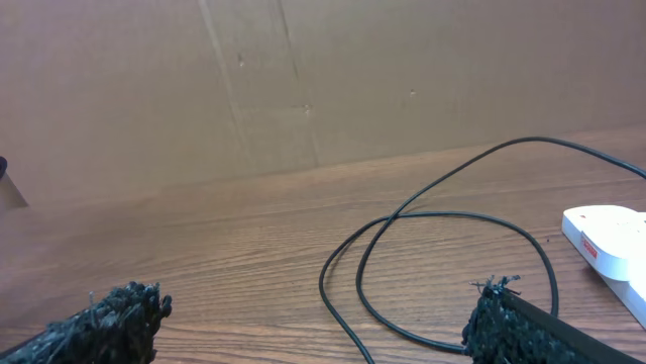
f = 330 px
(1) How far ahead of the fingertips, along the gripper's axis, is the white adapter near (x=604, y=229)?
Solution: Approximately 6.9 in.
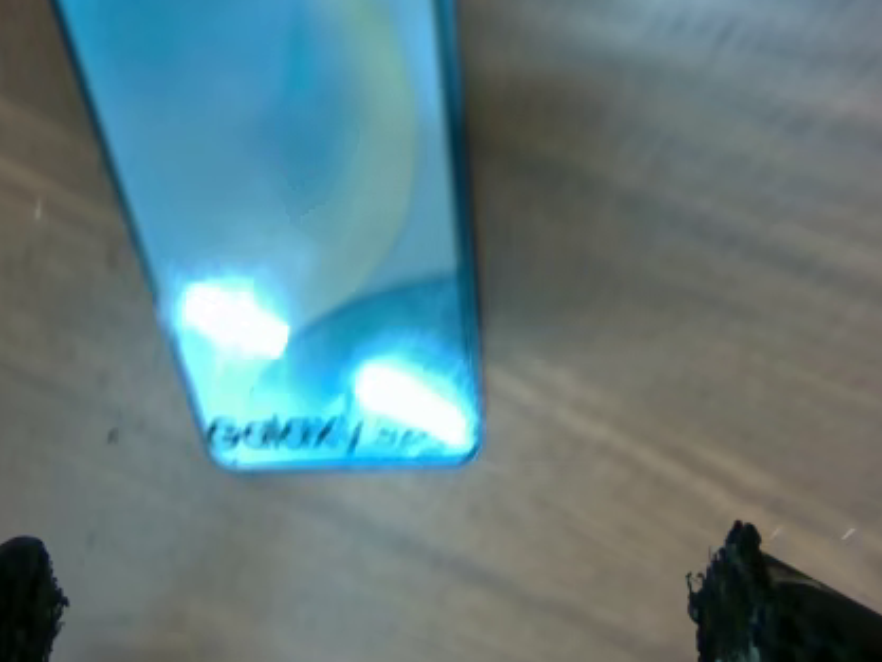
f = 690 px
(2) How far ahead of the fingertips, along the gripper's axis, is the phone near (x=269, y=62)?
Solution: Approximately 2.7 in.
